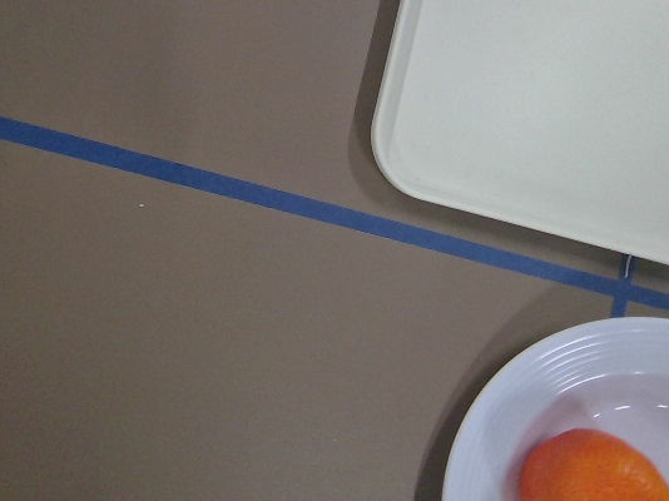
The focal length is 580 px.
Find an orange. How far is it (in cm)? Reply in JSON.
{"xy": [583, 464], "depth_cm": 30.5}
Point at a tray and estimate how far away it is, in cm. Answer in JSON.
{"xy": [535, 107], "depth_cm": 33.1}
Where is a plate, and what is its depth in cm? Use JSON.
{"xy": [615, 376], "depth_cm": 32.5}
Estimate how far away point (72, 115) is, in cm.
27.2
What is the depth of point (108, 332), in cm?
27.7
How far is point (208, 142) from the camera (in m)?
0.288
